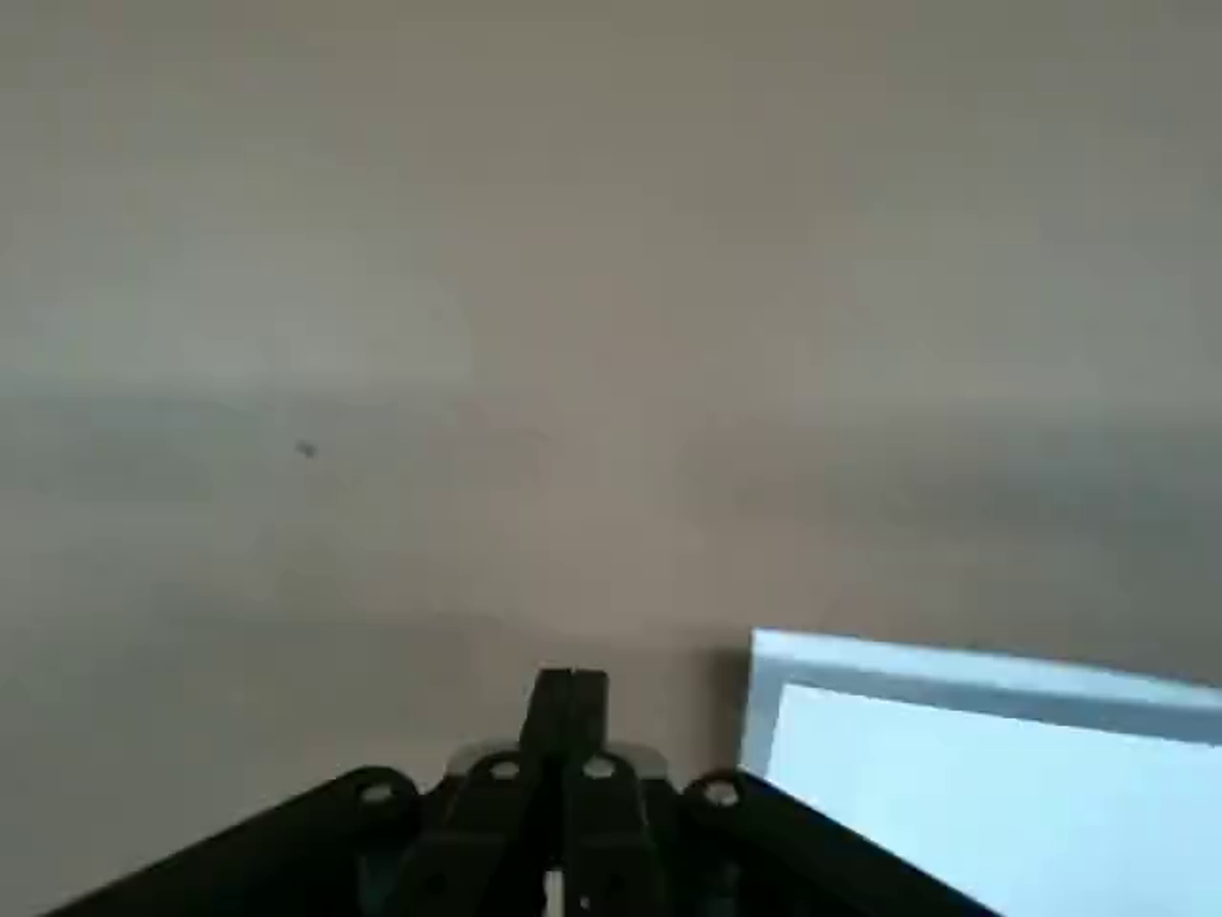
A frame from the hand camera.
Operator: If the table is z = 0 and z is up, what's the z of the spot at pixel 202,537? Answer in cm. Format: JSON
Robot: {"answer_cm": 0.0}
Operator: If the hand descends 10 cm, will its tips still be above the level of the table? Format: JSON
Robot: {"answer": false}
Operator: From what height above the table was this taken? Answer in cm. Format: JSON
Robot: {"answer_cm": 21.2}
